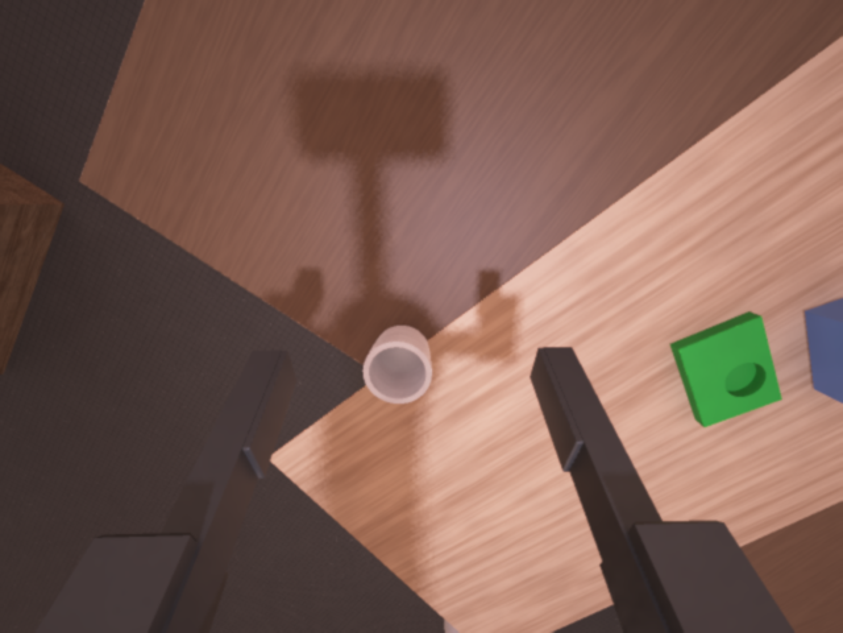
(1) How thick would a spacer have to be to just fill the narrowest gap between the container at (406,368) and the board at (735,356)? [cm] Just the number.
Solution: 17.1
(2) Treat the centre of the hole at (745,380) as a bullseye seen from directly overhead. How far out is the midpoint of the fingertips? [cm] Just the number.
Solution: 23.5
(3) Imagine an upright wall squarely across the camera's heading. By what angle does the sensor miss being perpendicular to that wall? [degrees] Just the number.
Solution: 18
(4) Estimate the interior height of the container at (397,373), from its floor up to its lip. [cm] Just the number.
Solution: 3.3
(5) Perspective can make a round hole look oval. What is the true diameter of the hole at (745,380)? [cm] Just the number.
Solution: 2.7
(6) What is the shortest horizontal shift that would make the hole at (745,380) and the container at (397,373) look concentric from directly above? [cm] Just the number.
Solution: 24.4
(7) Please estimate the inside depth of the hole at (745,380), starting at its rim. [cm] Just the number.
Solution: 0.8
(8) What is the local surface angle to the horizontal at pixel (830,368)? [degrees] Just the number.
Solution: 90
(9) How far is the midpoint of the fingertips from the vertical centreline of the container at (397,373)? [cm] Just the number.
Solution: 4.9
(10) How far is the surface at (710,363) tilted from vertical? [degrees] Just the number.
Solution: 90
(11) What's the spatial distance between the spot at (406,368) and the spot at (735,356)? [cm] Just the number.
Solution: 22.9
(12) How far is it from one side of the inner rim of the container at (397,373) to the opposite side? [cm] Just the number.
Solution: 3.7
